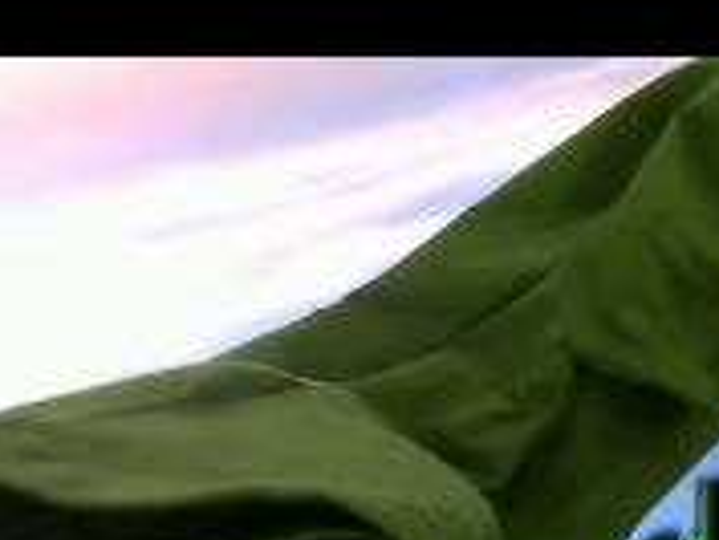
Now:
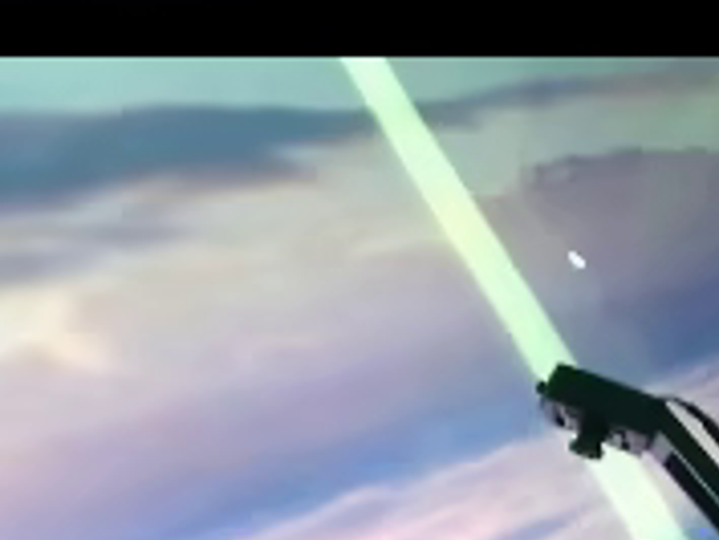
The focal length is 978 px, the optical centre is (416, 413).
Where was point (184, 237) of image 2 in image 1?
out of view
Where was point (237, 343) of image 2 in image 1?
out of view
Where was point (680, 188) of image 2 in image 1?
out of view
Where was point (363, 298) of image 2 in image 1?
out of view
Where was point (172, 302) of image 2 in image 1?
out of view
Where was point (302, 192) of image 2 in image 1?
out of view
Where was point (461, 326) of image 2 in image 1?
out of view
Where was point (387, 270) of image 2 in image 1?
out of view
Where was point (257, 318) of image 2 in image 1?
out of view
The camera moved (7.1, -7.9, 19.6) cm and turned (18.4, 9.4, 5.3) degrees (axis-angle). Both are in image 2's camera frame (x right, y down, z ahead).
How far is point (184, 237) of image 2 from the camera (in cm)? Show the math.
Match in image 1: out of view, so can't triangulate
Depth ≈ 47.6 cm
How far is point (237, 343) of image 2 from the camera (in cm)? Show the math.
Match in image 1: out of view, so can't triangulate
Depth ≈ 45.5 cm
